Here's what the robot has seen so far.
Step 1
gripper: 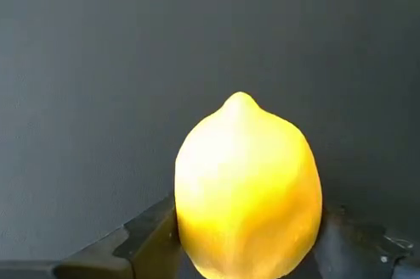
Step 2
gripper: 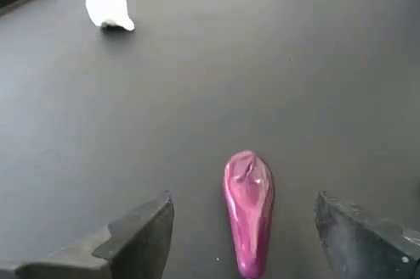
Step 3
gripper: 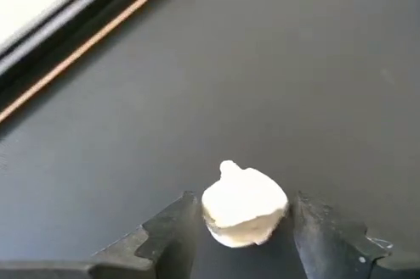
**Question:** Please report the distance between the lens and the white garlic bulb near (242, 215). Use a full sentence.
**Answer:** The distance between the lens and the white garlic bulb near (242, 215) is 0.103 metres.

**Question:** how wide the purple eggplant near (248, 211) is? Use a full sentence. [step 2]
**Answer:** Edge to edge, the purple eggplant near (248, 211) spans 0.019 metres.

